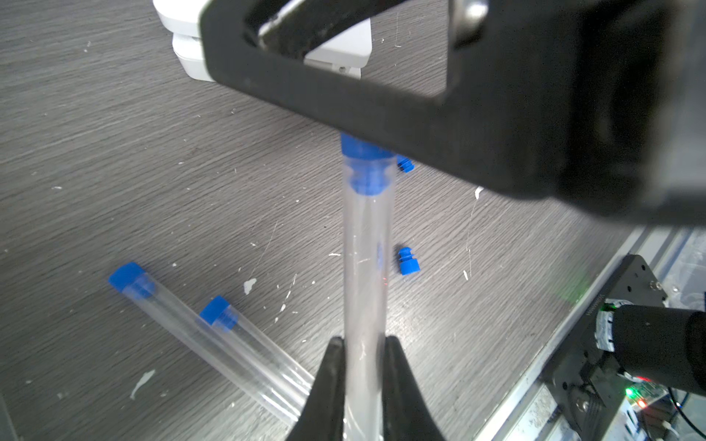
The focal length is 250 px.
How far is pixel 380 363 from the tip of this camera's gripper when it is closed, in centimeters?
1.4

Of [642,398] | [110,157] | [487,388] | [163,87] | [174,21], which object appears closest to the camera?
[174,21]

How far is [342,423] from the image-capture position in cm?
7.4

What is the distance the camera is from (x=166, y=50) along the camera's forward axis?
7.79 inches

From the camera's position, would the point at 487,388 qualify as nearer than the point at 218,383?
No

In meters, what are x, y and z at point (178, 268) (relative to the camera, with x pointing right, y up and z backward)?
(-0.120, -0.035, -0.167)

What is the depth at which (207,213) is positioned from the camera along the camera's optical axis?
180 mm

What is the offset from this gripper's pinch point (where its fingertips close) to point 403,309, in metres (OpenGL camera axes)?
(0.040, -0.025, -0.114)

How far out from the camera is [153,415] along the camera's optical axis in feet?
0.482

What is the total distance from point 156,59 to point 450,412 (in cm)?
35.5

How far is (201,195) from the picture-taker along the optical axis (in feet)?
0.595

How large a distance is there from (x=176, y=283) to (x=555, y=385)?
0.324 metres

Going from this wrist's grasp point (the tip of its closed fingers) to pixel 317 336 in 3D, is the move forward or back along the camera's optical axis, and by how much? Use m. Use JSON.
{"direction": "forward", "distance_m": 0.089}

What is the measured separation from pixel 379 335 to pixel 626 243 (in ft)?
1.359

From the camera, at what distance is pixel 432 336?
0.211m

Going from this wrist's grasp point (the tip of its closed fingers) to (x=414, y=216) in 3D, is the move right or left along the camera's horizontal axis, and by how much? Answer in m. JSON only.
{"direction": "right", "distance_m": 0.055}

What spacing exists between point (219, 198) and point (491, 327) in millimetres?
258

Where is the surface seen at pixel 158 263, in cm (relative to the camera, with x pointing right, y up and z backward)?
(-13.2, -3.1, -16.4)

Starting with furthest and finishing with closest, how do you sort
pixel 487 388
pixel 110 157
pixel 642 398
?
pixel 642 398, pixel 487 388, pixel 110 157

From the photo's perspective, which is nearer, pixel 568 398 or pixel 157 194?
pixel 157 194

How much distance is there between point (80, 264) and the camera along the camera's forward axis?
0.499ft

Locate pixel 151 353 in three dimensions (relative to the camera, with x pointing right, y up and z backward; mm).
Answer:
(-127, -81, -153)

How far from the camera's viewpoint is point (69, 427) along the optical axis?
13.6cm

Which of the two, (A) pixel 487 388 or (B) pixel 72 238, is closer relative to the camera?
(B) pixel 72 238

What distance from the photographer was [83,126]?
168 mm

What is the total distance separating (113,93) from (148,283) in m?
0.134

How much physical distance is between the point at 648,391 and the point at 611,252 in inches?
5.46
